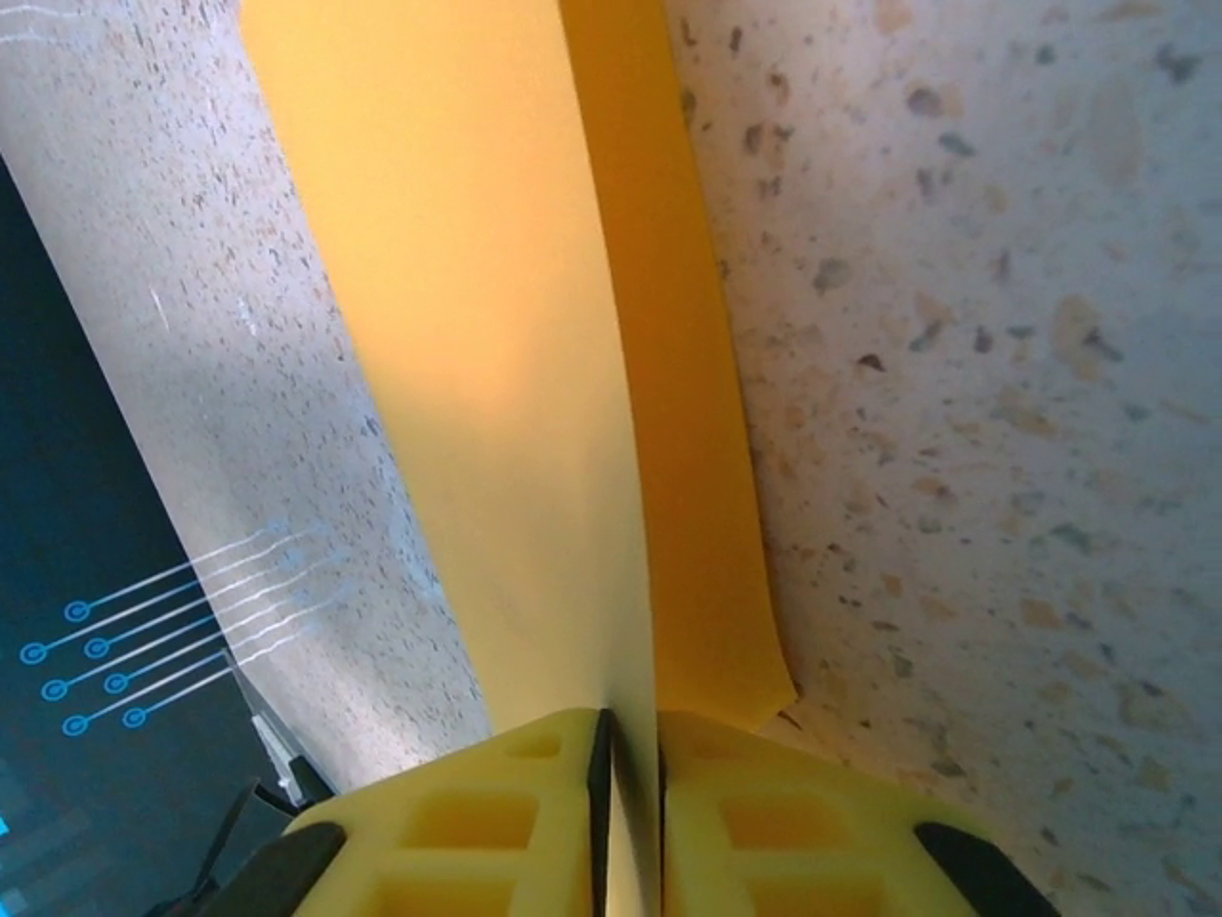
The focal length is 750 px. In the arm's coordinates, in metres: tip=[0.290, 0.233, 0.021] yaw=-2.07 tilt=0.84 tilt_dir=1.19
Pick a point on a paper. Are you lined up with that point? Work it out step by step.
Paper: pixel (487, 383)
Going straight down, the gripper lands at: (624, 743)
Error right in the picture: about -0.037 m
Error up in the picture: about 0.033 m
Picture right, in the arm's axes = (cos(yaw), sin(yaw)) = (cos(-2.07), sin(-2.07)) = (-0.479, -0.878)
Picture up, in the arm's axes = (-sin(yaw), cos(yaw)) = (0.878, -0.479)
Move = error right * picture right + error up * picture up = -0.037 * (-0.479, -0.878) + 0.033 * (0.878, -0.479) = (0.047, 0.017) m
Target = tip + move = (0.290, 0.233) + (0.047, 0.017) = (0.337, 0.250) m
Length of the move = sqrt(0.047^2 + 0.017^2) = 0.050 m
Lined up (within 0.02 m)? 0.050 >= 0.02, so no
